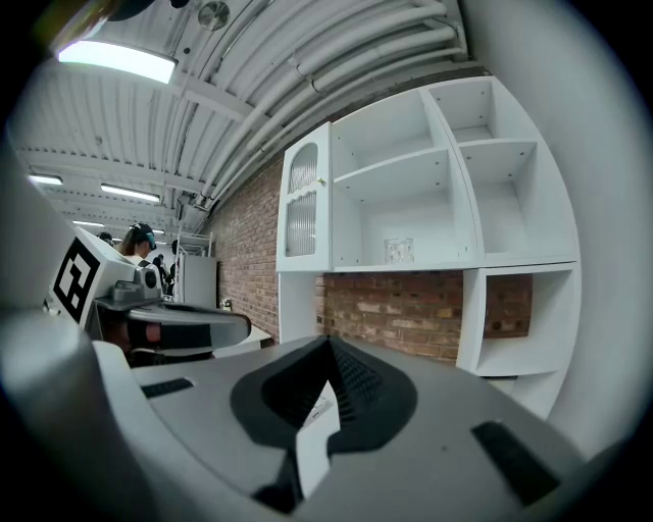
<question>What distance separates the surface at (446, 269) from the camera?</question>
<answer>312mm.</answer>
<question>What's the distance to the surface at (396, 143) from the camera position?</question>
<answer>610mm.</answer>
<question>The surface at (196, 242) closer than the surface at (338, 318)?</question>
<answer>No.</answer>
<question>I want to know how far the surface at (263, 315) is from the camera.</question>
<answer>1338mm.</answer>
<question>Let me know the depth of the surface at (259, 322).</question>
<answer>1382mm.</answer>
<question>If I'm looking through this camera, how far away is the surface at (362, 361)?</question>
<answer>72mm.</answer>
<question>How far is the surface at (196, 242) from the surface at (446, 269)?</question>
<answer>3731mm.</answer>
<question>Between the surface at (259, 322) and the surface at (338, 318), what's the distance?</question>
<answer>953mm.</answer>
